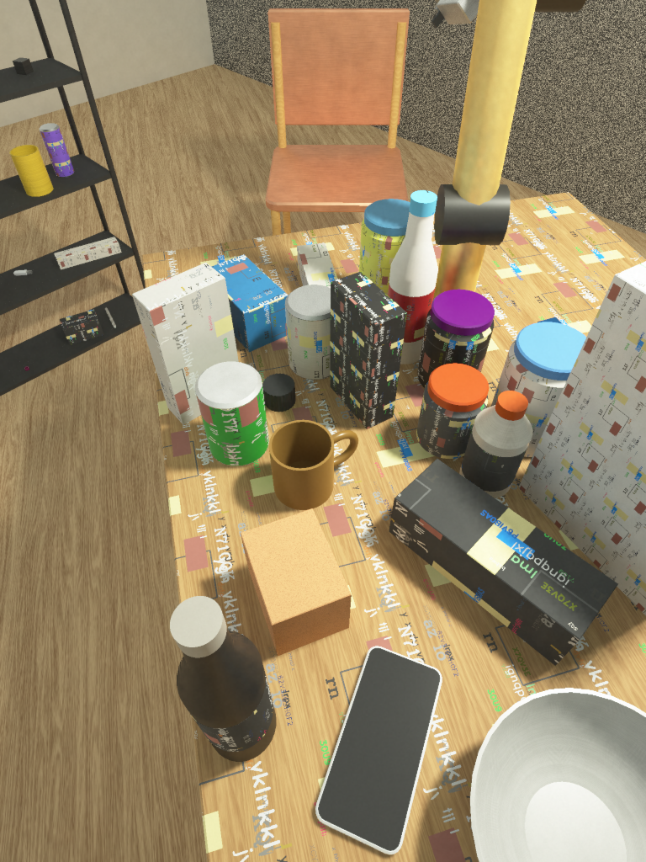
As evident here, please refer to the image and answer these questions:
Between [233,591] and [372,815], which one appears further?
[233,591]

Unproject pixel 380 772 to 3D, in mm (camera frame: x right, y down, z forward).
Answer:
(48, 283, 464)

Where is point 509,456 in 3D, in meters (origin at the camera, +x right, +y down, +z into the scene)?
(0.196, 0.027, 0.588)

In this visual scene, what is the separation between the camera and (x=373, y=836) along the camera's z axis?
0.436 meters

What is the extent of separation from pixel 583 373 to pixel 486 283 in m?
0.461

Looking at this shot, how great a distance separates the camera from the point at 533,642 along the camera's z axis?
20.90 inches

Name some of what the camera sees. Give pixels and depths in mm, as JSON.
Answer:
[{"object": "cap", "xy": [279, 392], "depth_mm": 720}, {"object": "can", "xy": [309, 331], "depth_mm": 707}]

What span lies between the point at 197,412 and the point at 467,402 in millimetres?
341

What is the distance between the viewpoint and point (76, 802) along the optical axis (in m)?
1.096

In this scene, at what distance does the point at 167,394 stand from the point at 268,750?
1.373 feet

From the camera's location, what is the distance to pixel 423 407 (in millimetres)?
655

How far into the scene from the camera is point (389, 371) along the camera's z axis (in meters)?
0.658

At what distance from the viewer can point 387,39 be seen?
5.611ft

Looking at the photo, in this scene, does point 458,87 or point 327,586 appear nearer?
point 327,586

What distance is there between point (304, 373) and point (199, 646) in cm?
49.7

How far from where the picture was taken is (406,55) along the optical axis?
2805 millimetres

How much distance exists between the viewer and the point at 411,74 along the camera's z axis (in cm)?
283.9

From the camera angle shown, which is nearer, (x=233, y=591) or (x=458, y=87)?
(x=233, y=591)
